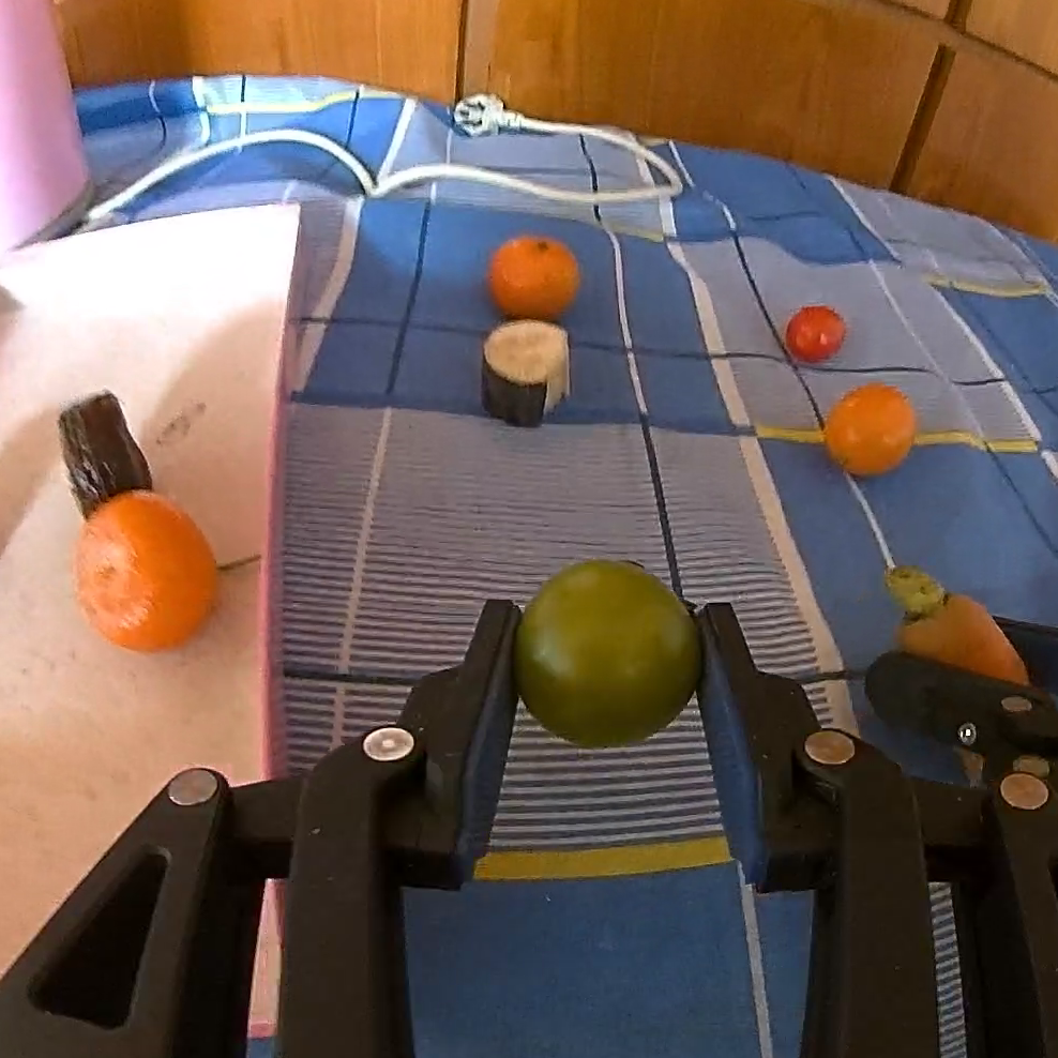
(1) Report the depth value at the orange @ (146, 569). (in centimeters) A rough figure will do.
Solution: 13 centimeters
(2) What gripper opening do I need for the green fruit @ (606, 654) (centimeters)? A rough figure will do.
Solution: 3 centimeters
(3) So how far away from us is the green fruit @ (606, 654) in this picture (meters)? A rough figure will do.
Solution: 0.10 meters
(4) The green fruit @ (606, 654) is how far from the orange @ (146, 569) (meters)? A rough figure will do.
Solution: 0.11 meters
